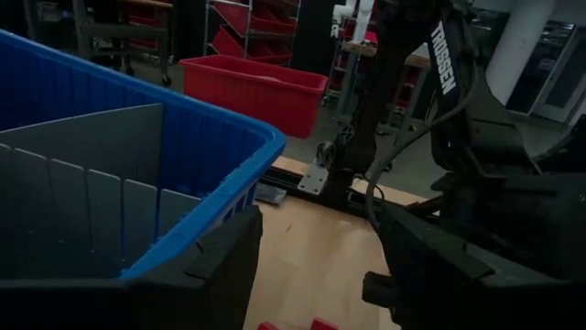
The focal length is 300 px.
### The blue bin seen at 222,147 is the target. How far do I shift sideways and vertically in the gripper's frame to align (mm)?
Go 112 millimeters to the left and 59 millimeters down.

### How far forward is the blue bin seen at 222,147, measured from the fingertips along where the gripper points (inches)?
11.9 inches ahead.

